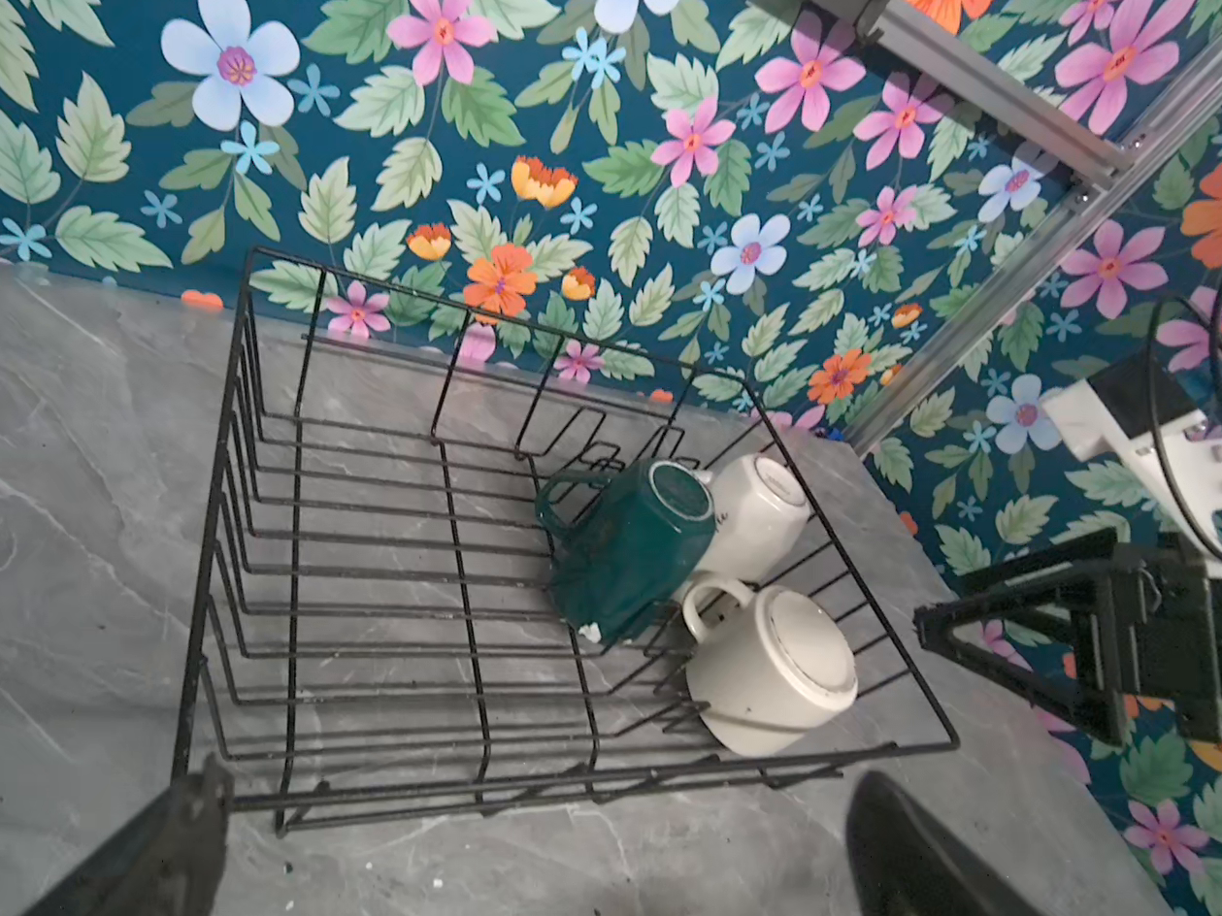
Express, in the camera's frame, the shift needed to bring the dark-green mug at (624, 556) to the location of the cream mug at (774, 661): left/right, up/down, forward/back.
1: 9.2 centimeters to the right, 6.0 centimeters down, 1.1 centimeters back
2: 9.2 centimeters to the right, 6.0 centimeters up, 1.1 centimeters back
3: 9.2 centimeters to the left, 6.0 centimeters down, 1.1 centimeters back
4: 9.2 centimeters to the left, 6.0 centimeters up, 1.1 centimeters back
1
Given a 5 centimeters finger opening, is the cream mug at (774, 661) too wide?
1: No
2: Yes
2
